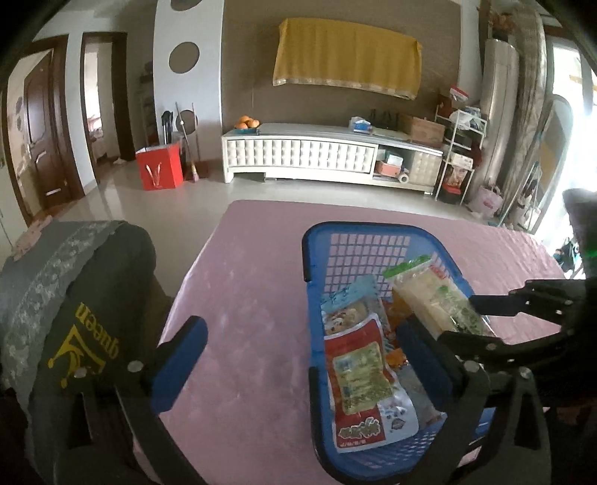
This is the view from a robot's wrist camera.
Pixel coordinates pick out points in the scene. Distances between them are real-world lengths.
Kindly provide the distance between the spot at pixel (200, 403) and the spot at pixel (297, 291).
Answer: 21.1 cm.
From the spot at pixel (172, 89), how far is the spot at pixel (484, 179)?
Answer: 269.7 cm.
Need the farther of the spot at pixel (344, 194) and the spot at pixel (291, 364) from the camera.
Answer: The spot at pixel (344, 194).
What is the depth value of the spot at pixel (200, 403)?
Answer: 19.5 cm.
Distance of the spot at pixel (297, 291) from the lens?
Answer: 34.0 cm.
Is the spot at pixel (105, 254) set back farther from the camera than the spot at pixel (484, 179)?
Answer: No.
